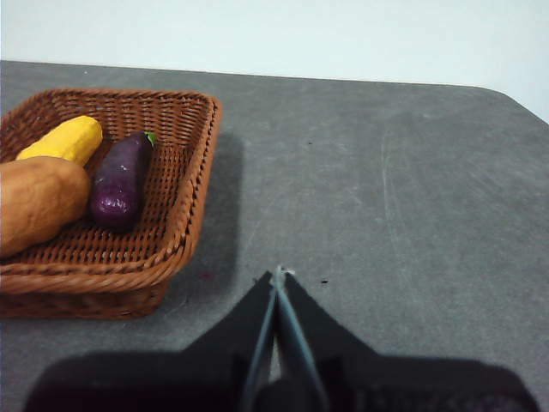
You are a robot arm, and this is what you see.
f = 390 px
The distance from the camera to the yellow corn cob at pixel (64,140) is 34.4 cm.
The estimated depth of the purple eggplant at pixel (121,179) from the camera is 29.4 cm.
Point (258,350) appears at a camera distance of 8.3 cm.
The segment joining the purple eggplant at pixel (121,179) and the tan potato at pixel (34,202) has a length of 5.9 cm.
The camera depth at point (376,215) is 36.9 cm.
The tan potato at pixel (34,202) sits 25.4 cm from the camera.
The distance of the yellow corn cob at pixel (64,140) from point (352,313) is about 28.5 cm.
